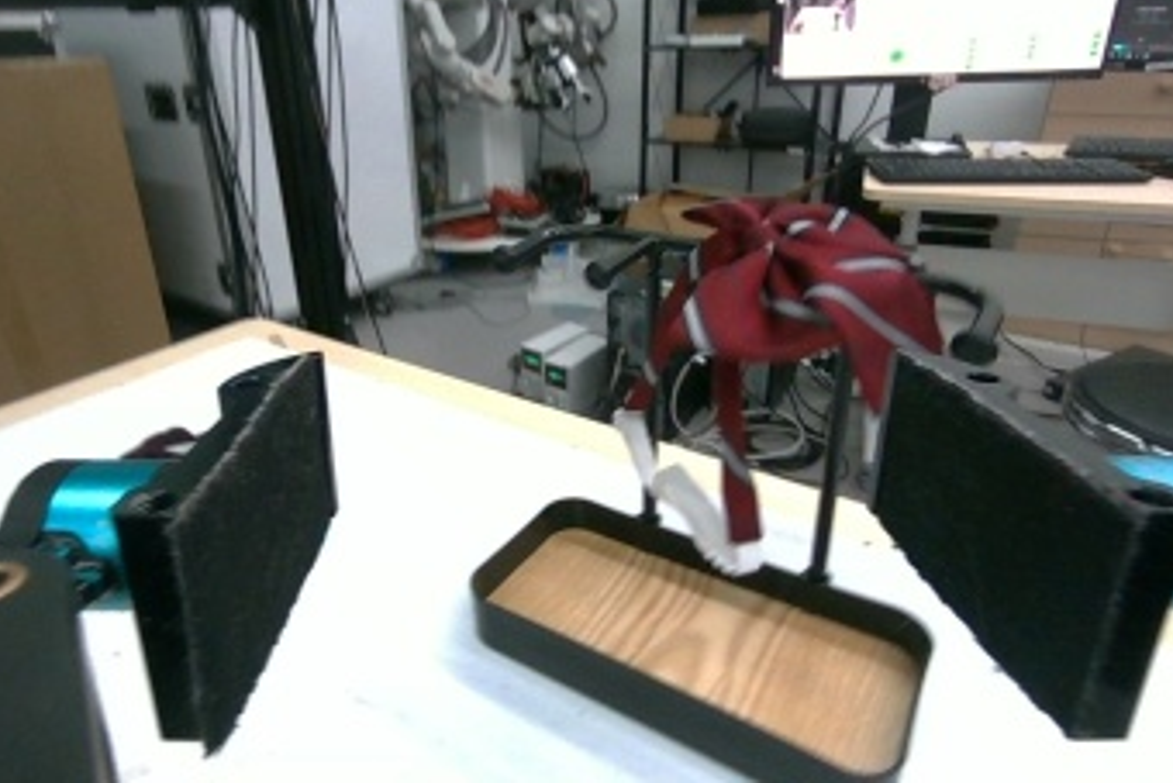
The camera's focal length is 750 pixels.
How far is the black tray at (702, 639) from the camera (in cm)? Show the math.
True size ≈ 20.4 cm
Edges: (476, 571), (912, 724)
Size in pixels = √((912 - 476)² + (724 - 571)²) = 462 px
Depth = focal length × true size / size in pixels = 750 × 20.4 / 462 = 33.1 cm
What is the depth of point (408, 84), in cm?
250.9
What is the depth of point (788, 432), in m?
1.78
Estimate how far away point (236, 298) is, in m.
1.37
